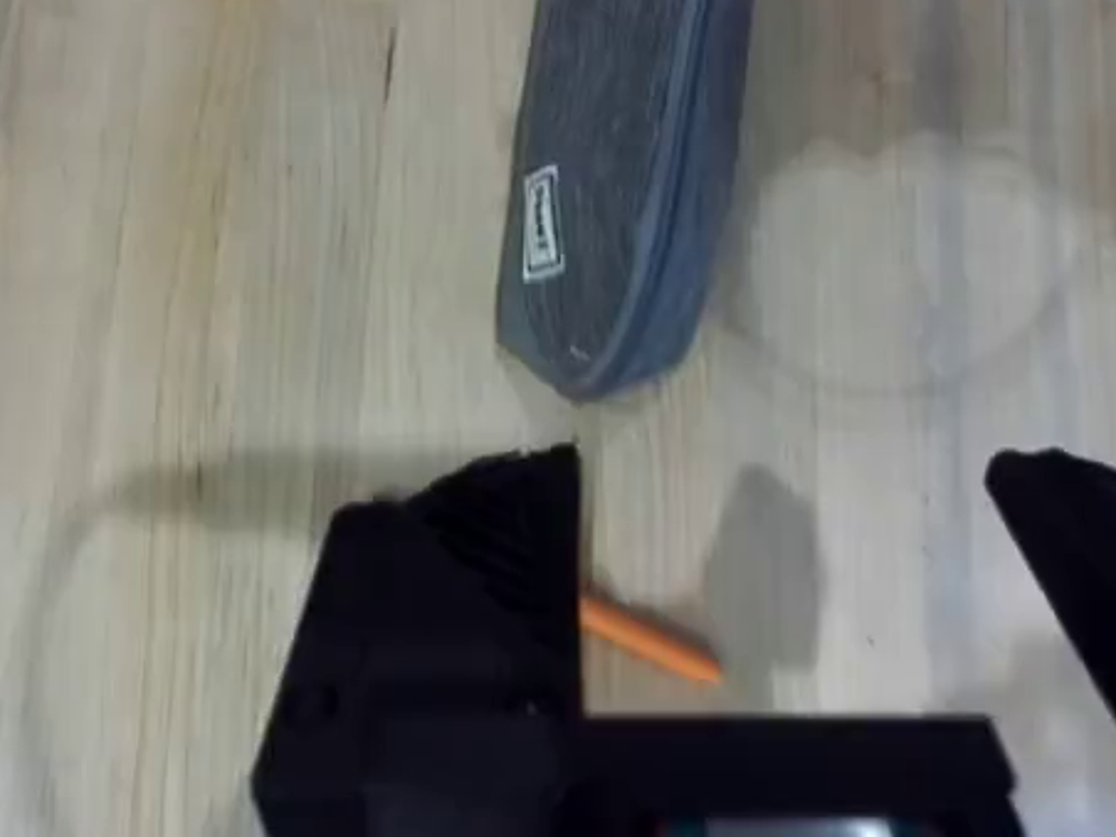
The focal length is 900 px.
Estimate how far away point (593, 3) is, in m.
0.32
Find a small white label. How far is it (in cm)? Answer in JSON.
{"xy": [544, 235], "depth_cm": 31.3}
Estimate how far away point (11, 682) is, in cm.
30.5
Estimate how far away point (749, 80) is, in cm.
38.5
